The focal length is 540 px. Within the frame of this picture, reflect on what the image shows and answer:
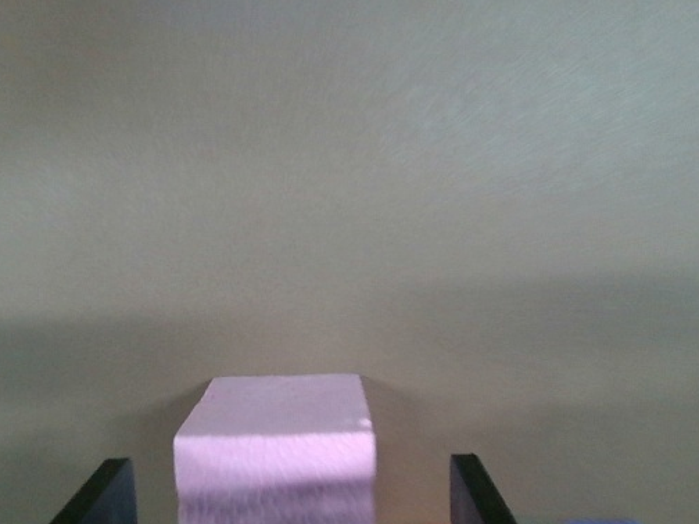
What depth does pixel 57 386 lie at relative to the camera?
21.7cm

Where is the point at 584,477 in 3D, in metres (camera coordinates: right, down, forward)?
(0.103, 0.095, 0.237)

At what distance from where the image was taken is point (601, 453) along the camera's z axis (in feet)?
0.775

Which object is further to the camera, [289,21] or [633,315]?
[633,315]

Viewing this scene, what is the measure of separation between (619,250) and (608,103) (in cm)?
6.1

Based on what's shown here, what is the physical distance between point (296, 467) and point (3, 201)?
158mm

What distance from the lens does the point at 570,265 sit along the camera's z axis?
8.95 inches

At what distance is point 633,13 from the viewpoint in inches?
8.66

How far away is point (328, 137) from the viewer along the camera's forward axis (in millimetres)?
215

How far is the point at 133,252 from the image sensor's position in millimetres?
214

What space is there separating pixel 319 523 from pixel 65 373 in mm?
126

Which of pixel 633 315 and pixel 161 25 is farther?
pixel 633 315

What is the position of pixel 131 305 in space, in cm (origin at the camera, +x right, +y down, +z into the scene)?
(-9.0, 1.8, 21.6)

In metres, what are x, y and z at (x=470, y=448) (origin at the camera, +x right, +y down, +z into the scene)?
(0.052, 0.080, 0.232)

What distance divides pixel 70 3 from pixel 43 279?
109mm

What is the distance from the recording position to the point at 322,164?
21.6 cm

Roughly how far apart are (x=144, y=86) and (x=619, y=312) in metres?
0.216

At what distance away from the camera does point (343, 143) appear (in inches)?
8.50

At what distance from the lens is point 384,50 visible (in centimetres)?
21.4

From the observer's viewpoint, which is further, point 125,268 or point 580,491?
point 580,491

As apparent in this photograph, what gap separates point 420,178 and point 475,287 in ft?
0.166
